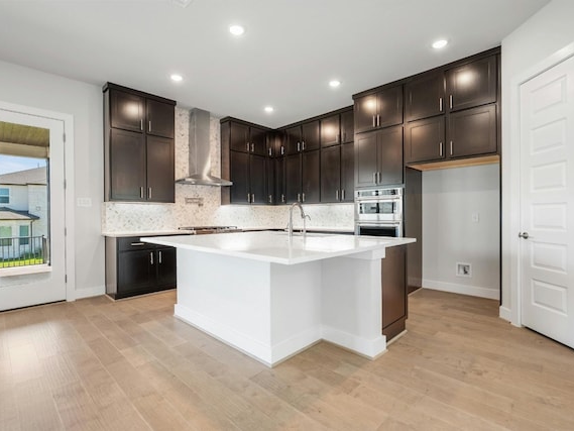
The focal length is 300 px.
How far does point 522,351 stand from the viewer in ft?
7.94

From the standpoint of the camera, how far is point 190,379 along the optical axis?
2.03m

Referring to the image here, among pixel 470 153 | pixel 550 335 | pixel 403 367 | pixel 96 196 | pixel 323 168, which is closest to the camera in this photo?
pixel 403 367

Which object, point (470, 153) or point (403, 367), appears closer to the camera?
point (403, 367)

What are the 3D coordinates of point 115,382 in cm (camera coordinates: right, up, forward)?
(-115, -112, 200)

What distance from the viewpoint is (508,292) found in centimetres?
313

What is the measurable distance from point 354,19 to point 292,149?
338cm

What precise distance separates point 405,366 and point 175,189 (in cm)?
411

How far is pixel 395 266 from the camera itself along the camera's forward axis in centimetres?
266

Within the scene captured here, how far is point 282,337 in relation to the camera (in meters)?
2.30

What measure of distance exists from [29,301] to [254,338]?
3.21m

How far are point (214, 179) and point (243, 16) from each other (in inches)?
114

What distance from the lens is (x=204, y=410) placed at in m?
1.71

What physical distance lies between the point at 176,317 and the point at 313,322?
1596 millimetres

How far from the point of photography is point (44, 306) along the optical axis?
3707 mm

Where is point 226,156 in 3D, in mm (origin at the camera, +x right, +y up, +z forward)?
(-1143, 1108, 5627)

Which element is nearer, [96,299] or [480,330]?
[480,330]

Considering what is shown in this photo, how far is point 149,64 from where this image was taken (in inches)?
140

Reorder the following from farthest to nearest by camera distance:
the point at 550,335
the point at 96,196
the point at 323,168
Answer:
1. the point at 323,168
2. the point at 96,196
3. the point at 550,335

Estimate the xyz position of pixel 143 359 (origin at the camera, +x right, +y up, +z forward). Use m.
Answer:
(-1.11, -1.12, 2.30)

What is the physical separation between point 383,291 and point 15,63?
4.86 m

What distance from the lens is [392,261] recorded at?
103 inches
